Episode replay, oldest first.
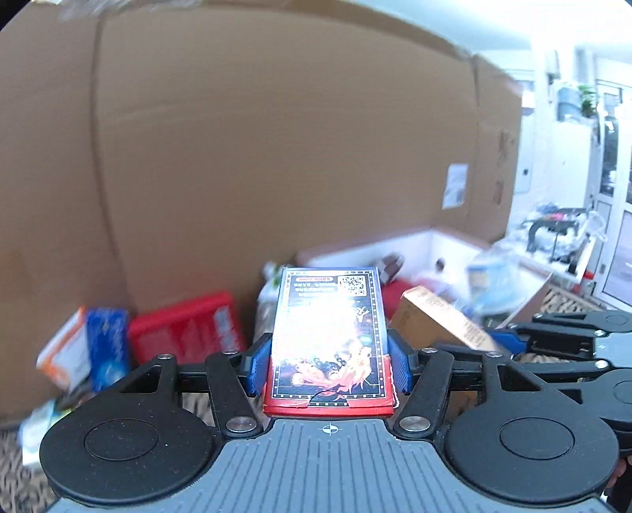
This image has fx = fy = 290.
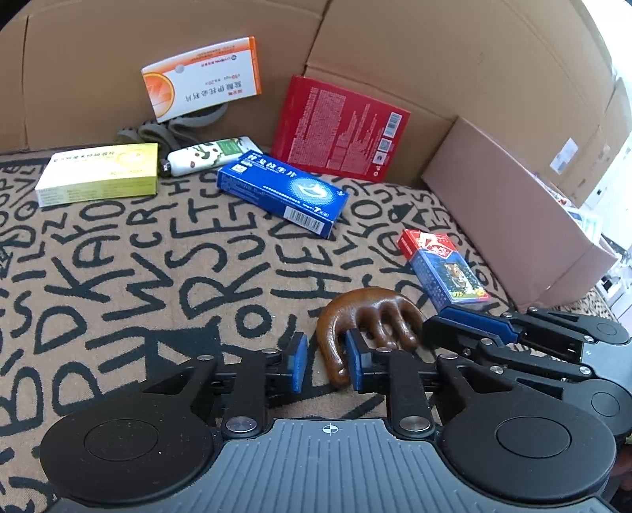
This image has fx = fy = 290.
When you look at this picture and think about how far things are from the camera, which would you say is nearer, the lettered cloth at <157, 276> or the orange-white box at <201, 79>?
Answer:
Pretty sure it's the lettered cloth.
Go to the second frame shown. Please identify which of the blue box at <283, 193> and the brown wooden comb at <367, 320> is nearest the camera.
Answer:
Closer: the brown wooden comb
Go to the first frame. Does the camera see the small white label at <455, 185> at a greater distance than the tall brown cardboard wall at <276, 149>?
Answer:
yep
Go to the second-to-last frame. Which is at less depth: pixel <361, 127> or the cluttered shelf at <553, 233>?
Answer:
Pixel <361, 127> is in front.
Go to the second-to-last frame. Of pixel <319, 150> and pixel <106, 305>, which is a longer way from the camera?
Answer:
I'd go with pixel <319, 150>.
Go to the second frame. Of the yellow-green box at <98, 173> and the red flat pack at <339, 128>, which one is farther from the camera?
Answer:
The red flat pack is further.
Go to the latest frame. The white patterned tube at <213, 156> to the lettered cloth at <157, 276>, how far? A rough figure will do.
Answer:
roughly 0.15 meters
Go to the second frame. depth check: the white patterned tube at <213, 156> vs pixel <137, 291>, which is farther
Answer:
The white patterned tube at <213, 156> is more distant.
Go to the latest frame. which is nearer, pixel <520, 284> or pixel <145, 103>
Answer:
Pixel <145, 103>, it seems.
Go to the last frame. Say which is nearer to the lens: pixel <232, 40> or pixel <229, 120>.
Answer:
Pixel <232, 40>, I think.
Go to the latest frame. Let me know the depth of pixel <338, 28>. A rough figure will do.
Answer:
About 0.23 meters.
